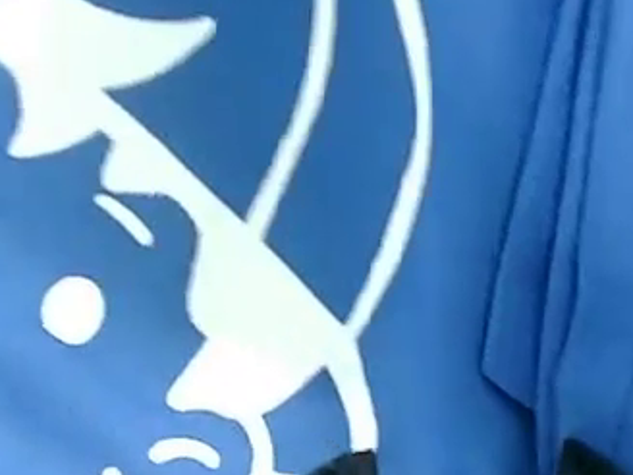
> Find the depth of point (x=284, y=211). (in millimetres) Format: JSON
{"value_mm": 134}
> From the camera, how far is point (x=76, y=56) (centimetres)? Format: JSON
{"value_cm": 13.3}
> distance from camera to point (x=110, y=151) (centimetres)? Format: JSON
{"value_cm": 13.6}
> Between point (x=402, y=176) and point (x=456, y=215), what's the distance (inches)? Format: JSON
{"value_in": 0.4}
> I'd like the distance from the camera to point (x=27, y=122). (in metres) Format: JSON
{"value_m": 0.137}
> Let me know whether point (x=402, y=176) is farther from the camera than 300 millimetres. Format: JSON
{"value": false}
